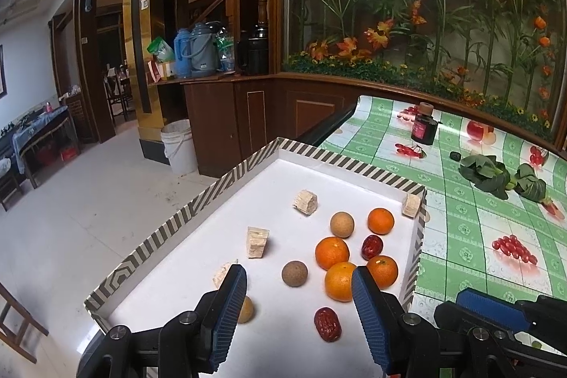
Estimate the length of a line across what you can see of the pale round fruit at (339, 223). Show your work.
Real size ≈ 2.6 cm
Edges: (330, 220), (354, 228)
Size in pixels = √((354 − 330)² + (228 − 220)²) = 25 px
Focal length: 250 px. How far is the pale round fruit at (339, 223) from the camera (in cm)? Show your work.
Distance from the camera = focal length × real size ÷ size in pixels = 250 × 2.6 ÷ 25 = 26.0 cm
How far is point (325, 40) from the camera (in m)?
1.121
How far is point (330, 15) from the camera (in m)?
1.027
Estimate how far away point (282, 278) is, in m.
0.209
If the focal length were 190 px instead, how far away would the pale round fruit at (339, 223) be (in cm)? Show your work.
Distance from the camera = focal length × real size ÷ size in pixels = 190 × 2.6 ÷ 25 = 19.8 cm
